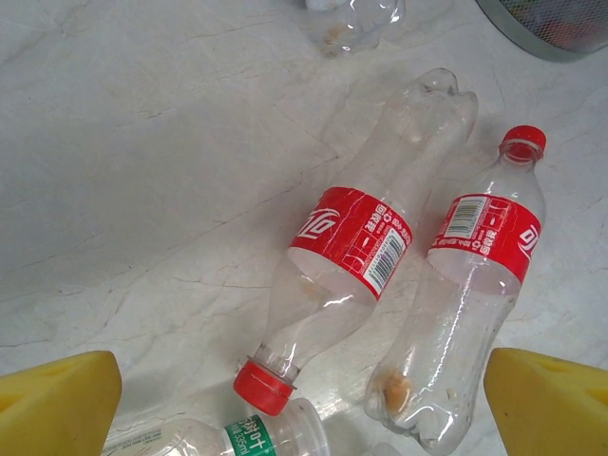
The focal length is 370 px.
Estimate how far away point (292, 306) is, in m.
0.198
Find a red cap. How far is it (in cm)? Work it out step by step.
Position in the image: (256, 385)
Opposite edges: (238, 373), (285, 404)
Size in pixels = √((285 − 238)² + (404 − 373)²) = 56 px
Real size ≈ 2.9 cm
Distance = focal length × real size / size in pixels = 370 × 2.9 / 56 = 19.2 cm
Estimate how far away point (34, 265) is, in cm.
20.1
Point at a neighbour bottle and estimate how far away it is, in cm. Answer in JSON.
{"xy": [421, 393], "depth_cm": 21.2}
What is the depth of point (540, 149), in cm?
28.0
